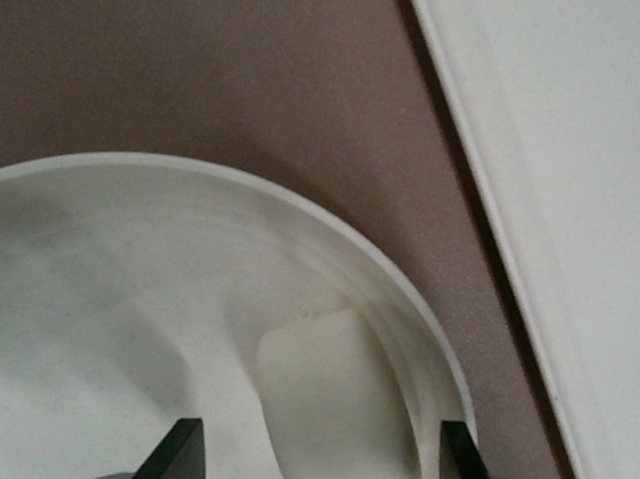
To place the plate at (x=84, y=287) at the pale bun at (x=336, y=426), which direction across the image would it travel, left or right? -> right
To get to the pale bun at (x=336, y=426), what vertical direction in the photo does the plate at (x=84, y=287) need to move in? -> down
